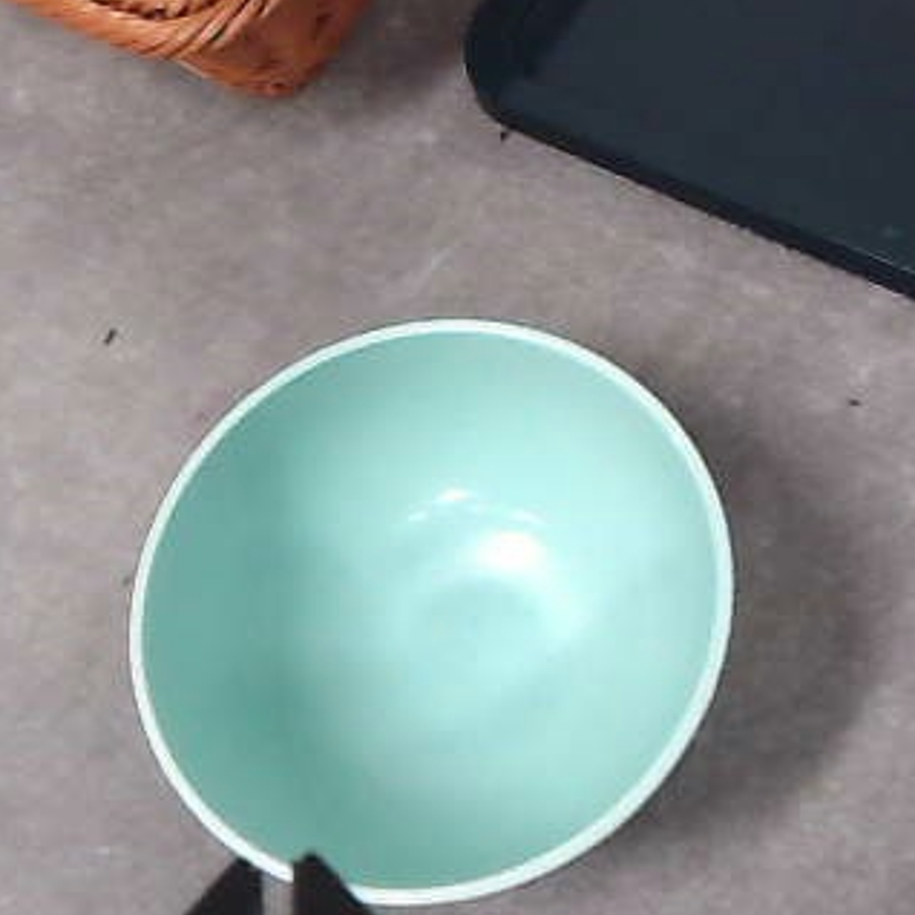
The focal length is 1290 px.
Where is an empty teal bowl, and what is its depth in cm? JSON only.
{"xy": [438, 605], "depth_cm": 30.3}
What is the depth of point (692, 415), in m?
0.302
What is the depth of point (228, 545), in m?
0.286
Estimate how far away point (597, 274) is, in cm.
32.2
